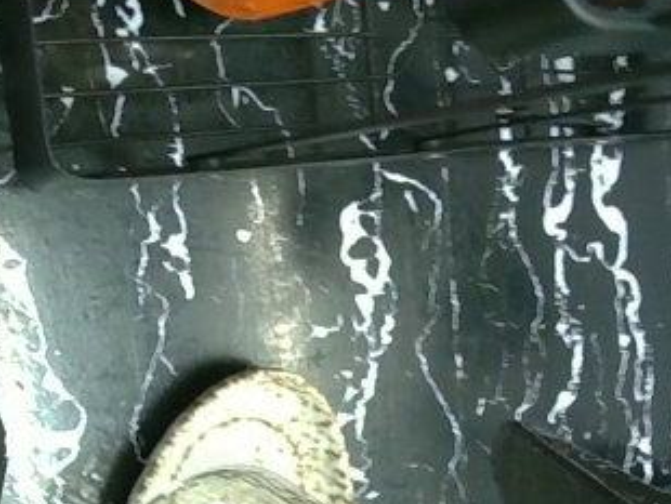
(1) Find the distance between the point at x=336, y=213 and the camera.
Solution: 38.3 centimeters.
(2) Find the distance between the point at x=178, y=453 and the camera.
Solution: 32.9 centimeters.
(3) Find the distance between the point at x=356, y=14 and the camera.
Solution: 38.6 centimeters.
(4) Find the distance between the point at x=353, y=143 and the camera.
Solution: 38.7 centimeters.
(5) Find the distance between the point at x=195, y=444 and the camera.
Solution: 33.7 centimeters.
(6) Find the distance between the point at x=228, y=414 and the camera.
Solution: 34.6 centimeters.
